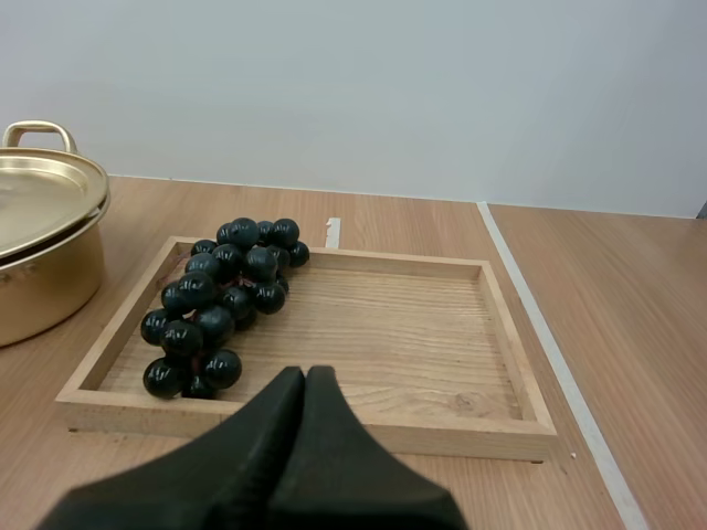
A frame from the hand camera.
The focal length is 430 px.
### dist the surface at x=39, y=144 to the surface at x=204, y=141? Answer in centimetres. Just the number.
18.2

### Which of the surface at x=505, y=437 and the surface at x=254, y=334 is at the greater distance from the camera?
surface at x=254, y=334

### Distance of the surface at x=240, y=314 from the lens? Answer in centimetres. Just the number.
26.0

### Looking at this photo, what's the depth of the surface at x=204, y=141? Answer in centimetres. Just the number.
45.4

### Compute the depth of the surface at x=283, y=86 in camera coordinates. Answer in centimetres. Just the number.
41.9

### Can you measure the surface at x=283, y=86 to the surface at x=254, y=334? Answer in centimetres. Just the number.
26.0

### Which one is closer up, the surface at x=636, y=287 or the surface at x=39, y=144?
surface at x=636, y=287

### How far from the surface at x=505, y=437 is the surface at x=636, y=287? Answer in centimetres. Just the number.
24.1

